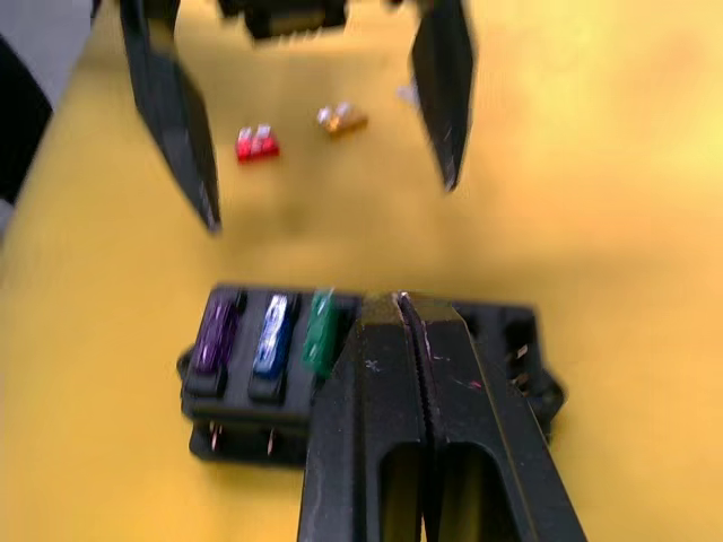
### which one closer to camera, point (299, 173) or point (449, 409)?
Point (449, 409).

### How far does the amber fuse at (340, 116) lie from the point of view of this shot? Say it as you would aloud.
Twenty centimetres.

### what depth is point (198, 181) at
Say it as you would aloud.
Thirteen centimetres.

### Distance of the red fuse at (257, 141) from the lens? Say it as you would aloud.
Nineteen centimetres.

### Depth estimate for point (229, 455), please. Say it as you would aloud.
Twelve centimetres.

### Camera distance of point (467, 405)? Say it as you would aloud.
Six centimetres.

